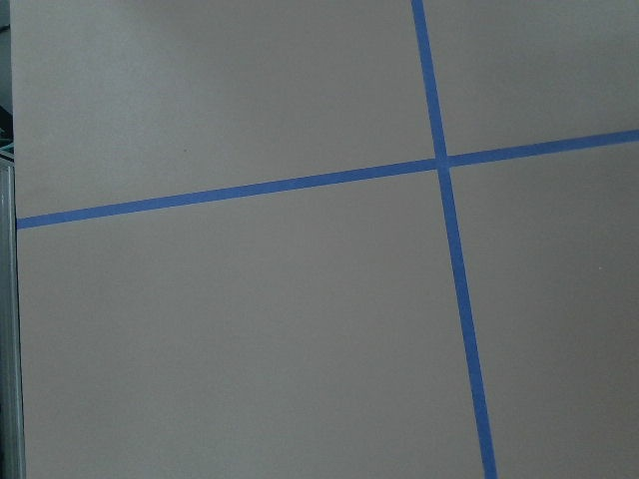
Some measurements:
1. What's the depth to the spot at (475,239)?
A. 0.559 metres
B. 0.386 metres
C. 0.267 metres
B.
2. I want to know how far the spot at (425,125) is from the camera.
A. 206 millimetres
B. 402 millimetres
B.
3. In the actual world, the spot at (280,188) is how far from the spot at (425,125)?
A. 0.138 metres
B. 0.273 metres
A.
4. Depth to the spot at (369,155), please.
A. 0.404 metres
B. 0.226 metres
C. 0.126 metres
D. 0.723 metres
A.
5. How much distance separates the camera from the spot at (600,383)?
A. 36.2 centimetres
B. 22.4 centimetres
A.
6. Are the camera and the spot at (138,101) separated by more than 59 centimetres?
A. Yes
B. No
B.
